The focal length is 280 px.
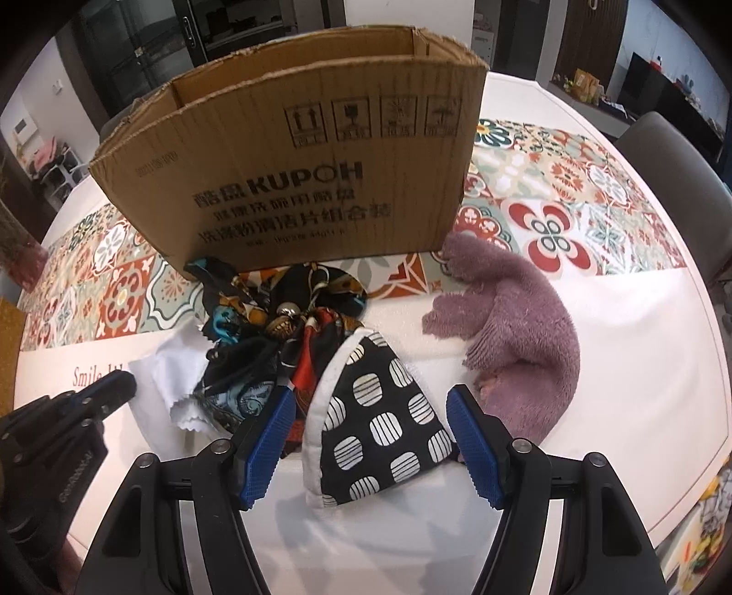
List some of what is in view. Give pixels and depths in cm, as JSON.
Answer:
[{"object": "purple fuzzy towel", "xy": [517, 339], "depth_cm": 13.2}, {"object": "open cardboard box", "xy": [293, 183], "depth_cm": 14.3}, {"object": "patterned scarf", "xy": [275, 330], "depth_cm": 16.2}]

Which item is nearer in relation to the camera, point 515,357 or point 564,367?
point 564,367

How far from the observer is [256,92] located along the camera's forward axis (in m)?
0.09

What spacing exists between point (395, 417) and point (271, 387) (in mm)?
75

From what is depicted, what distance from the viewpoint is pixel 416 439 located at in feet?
0.47

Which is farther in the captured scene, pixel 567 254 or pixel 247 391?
pixel 567 254

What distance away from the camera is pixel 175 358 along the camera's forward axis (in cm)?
14.9

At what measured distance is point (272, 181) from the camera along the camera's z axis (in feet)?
0.46

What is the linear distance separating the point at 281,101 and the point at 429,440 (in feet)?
0.62

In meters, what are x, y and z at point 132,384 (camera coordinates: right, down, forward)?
(-0.157, 0.045, 0.132)

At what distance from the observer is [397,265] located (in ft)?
0.72

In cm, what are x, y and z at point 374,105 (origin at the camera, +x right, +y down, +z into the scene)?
(0.2, -9.5, 10.2)

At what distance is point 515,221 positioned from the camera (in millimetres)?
235

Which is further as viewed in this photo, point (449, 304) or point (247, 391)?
point (449, 304)

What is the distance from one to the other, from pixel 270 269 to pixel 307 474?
16.3 centimetres

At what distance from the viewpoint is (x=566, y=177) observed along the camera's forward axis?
268mm

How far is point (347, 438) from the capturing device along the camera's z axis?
0.434 feet

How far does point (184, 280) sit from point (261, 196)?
0.480 ft
